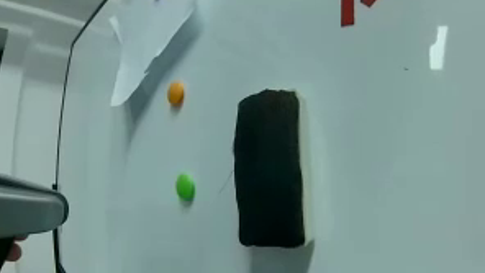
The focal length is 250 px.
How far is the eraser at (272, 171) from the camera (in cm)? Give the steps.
Actual size: about 11.1 cm
Edges: (268, 89), (276, 247)
Size in pixels = sqrt((276 - 268)^2 + (247 - 89)^2) = 158 px
Depth = focal length * actual size / size in pixels = 250 * 11.1 / 158 = 17.6 cm
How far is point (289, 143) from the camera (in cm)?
15.9
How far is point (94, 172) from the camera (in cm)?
51.2
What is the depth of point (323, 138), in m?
0.18
